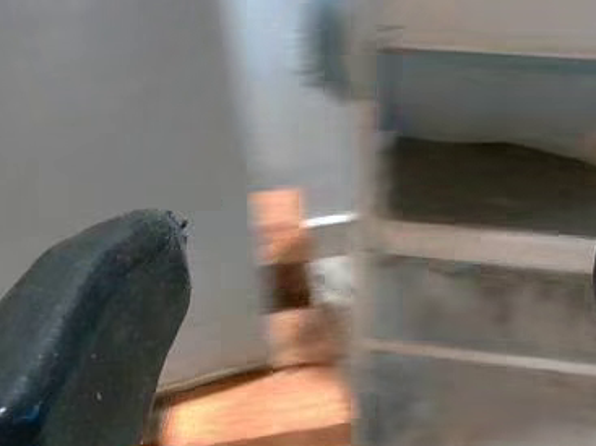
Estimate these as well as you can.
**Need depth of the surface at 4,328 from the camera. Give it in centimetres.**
~6.9 centimetres

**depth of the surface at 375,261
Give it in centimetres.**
~81.2 centimetres

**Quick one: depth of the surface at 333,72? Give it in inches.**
~27.9 inches

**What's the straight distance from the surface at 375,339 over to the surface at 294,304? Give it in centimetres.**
~12.6 centimetres

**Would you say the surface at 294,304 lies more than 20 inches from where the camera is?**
yes

